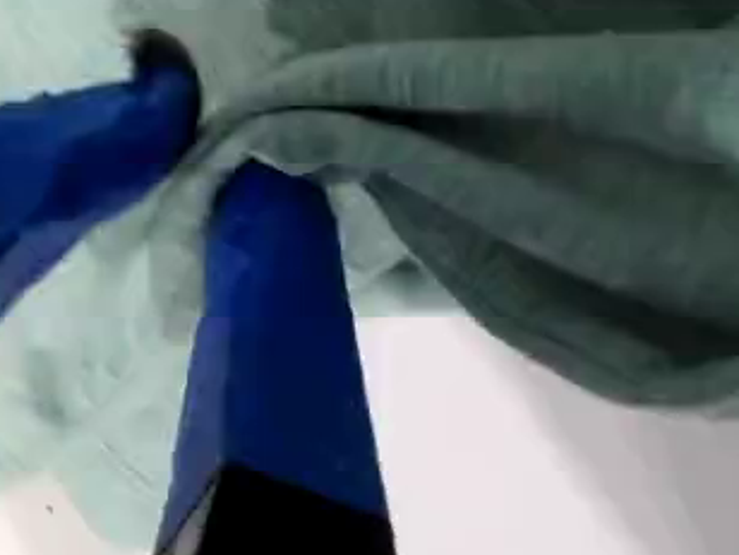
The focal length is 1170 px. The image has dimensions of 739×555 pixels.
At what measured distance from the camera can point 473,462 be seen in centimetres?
20.0

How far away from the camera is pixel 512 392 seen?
0.190 m

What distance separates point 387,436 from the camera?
0.673 feet

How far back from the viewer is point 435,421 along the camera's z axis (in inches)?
7.85
